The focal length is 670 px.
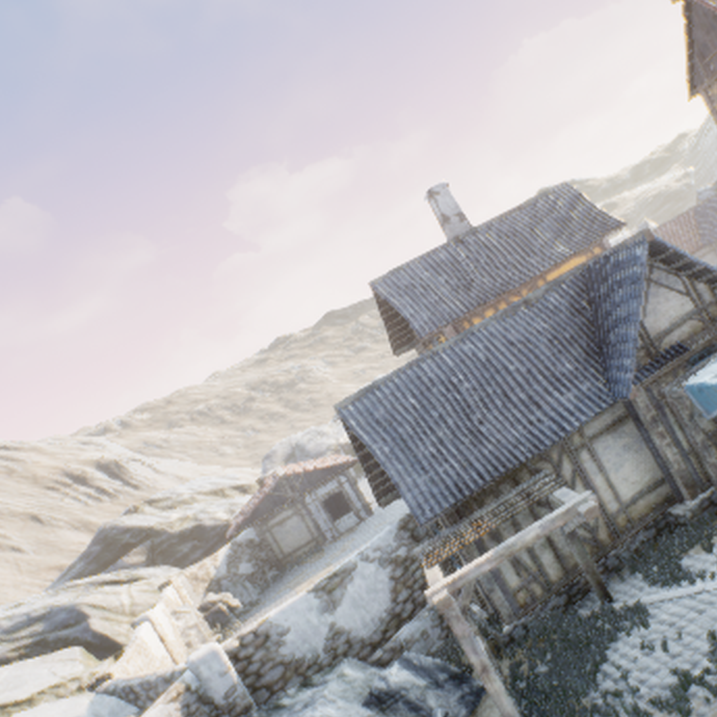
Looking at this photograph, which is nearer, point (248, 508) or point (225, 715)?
point (225, 715)

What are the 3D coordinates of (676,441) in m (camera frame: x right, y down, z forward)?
(7.45, 1.96, 14.58)

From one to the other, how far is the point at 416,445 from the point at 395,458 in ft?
1.79

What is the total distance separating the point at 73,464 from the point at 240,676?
71.7m

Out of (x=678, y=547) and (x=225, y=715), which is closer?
(x=678, y=547)

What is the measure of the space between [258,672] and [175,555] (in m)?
32.9

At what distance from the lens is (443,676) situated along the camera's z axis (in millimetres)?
13220

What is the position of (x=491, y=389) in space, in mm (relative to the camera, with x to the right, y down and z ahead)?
(3268, 776, 15696)

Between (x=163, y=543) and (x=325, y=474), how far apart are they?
15.6 metres

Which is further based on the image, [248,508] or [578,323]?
[248,508]

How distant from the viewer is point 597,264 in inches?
653

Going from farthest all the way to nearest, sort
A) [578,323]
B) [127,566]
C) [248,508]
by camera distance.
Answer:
[127,566] → [248,508] → [578,323]

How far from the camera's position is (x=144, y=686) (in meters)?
16.9

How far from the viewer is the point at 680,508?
47.5 ft

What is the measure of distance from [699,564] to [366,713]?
7.15 metres

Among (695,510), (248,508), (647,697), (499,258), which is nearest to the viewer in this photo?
(647,697)

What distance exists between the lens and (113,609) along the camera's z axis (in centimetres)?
3003

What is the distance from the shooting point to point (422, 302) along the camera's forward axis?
84.6 ft

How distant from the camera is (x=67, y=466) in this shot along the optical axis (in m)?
79.3

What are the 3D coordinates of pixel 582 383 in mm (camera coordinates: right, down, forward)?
(5364, 614, 15142)

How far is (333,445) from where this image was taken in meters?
58.2

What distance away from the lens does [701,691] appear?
9302mm

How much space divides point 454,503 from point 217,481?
142 ft
